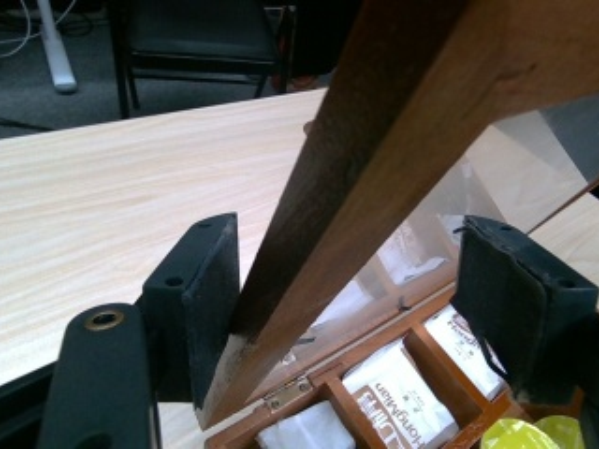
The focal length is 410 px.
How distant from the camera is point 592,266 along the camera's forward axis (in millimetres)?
380

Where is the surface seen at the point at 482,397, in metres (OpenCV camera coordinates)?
(0.097, 0.092, 0.210)

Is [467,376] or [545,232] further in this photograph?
[545,232]

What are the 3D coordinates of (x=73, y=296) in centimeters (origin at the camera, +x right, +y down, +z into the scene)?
(-14.5, 4.6, 26.7)

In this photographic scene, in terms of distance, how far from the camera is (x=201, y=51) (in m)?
1.003

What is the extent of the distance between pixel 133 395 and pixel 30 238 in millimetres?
292

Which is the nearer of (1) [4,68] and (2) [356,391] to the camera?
(2) [356,391]

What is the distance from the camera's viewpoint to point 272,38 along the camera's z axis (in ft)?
3.637

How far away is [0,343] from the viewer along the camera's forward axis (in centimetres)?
23.9

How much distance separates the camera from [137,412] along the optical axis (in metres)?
0.050

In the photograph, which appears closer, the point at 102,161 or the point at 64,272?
the point at 64,272

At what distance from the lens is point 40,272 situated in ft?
0.901

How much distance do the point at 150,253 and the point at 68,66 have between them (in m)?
1.492

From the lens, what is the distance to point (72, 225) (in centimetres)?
30.6

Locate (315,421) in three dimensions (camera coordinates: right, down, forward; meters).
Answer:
(0.008, 0.095, 0.195)

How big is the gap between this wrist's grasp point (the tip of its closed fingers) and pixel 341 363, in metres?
0.117

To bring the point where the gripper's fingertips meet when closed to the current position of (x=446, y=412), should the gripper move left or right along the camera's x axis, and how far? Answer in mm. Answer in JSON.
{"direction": "right", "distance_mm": 65}

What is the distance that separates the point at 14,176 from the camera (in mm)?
329

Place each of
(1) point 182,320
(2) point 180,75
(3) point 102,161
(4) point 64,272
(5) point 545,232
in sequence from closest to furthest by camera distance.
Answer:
(1) point 182,320 → (4) point 64,272 → (3) point 102,161 → (5) point 545,232 → (2) point 180,75

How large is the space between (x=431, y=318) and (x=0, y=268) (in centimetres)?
27.8

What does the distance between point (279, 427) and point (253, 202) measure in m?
0.205

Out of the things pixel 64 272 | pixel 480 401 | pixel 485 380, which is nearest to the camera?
pixel 480 401

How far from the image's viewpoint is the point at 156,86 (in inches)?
62.22

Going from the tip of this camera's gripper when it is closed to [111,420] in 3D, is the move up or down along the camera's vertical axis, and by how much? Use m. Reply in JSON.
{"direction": "down", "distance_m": 0.016}

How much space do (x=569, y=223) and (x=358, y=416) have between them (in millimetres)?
361

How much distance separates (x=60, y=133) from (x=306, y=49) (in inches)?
54.21

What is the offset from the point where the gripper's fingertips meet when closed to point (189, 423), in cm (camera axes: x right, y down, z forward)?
(-7.5, 10.3, 11.3)
